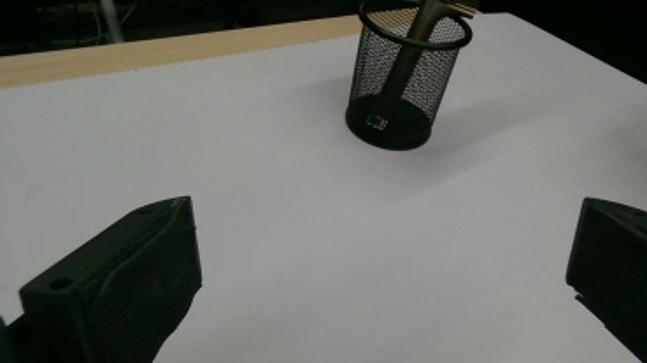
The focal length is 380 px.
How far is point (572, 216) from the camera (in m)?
0.320
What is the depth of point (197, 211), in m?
0.259
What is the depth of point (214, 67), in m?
0.386
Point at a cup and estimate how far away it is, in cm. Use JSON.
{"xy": [409, 81], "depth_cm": 29.3}
